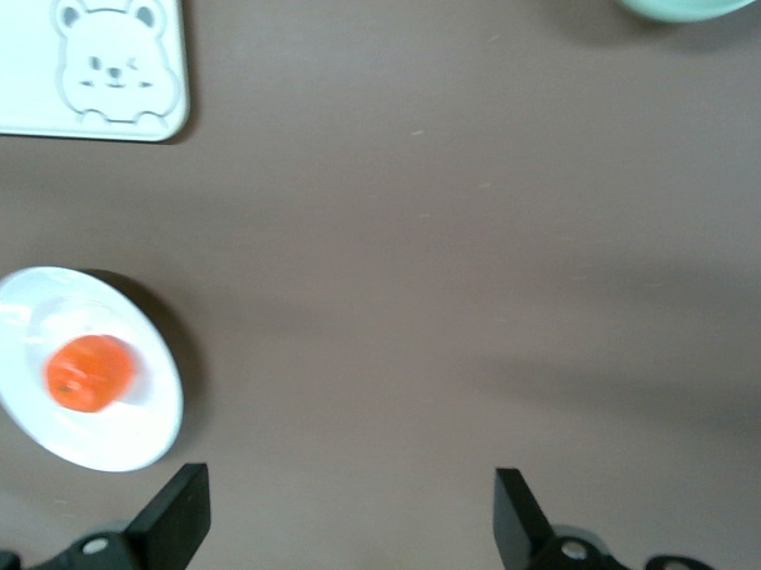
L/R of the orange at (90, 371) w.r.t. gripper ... left
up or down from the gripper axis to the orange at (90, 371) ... down
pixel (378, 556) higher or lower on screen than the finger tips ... lower
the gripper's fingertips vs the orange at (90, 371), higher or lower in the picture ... lower
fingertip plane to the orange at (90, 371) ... 28 cm
